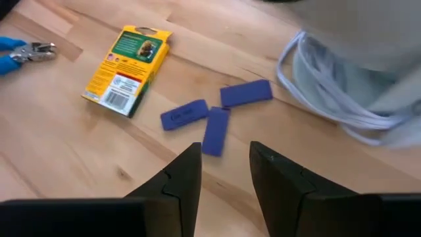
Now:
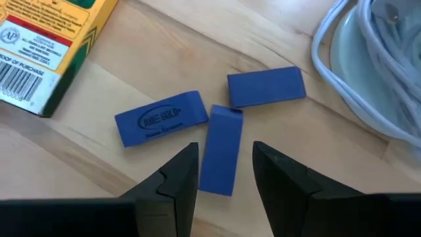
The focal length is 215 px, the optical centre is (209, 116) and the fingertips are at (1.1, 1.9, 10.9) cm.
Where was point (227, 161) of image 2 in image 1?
[219, 138]
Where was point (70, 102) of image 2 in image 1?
[140, 110]
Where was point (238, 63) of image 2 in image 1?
[228, 81]
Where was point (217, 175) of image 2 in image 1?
[212, 145]
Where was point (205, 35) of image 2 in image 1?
[209, 68]
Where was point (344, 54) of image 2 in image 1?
[294, 69]
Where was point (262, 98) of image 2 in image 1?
[241, 100]
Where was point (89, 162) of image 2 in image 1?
[148, 140]
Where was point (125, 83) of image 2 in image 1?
[166, 98]
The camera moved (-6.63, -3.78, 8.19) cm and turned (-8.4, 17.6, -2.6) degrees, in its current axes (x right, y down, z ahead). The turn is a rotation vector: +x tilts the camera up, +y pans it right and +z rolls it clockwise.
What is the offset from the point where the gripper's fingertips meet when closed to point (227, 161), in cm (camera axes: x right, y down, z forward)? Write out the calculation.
Match in image 1: (219, 138)
Lens distortion: small
With the camera's turn undone = (219, 138) rotated by (8.4, -17.6, 2.6) degrees = (151, 105)
Shift in x = 151 - 227 = -76 px
Pixels from centre = 151 - 209 = -58 px
Depth = (focal length * move right - pixels from centre * move ahead) / shift = (215 * (-6.63) - (-58) * 8.19) / (-76) = (-1425.45 - (-475.02)) / (-76) = -950.43 / (-76) = 12.5 cm
Right of the camera = (x - centre x) * depth / focal length = (227 - 209) * 12.5 / 215 = 1.0 cm
Down from the camera = (y - centre y) * depth / focal length = (161 - 116) * 12.5 / 215 = 2.6 cm
Offset = (right, down, depth) - fingertips = (1.0, 2.6, 12.5) - (1.1, 1.9, 10.9) = (-0.1, 0.7, 1.6) cm
Between the fingers? maybe
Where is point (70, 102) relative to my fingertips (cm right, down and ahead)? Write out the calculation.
Match in image 1: (140, 110)
Lens distortion: small
With the camera's turn undone = (140, 110) rotated by (8.4, -17.6, 2.6) degrees = (55, 69)
Shift in y = 69 - 102 = -33 px
Pixels from centre = 69 - 116 = -47 px
Depth = (focal length * move down - pixels from centre * move ahead) / shift = (215 * (-3.78) - (-47) * 8.19) / (-33) = (-812.7 - (-384.93)) / (-33) = -427.77 / (-33) = 13.0 cm
Right of the camera = (x - centre x) * depth / focal length = (70 - 209) * 13.0 / 215 = -8.4 cm
Down from the camera = (y - centre y) * depth / focal length = (102 - 116) * 13.0 / 215 = -0.8 cm
Offset = (right, down, depth) - fingertips = (-8.4, -0.8, 13.0) - (1.1, 1.9, 10.9) = (-9.5, -2.7, 2.1) cm
Between the fingers? no
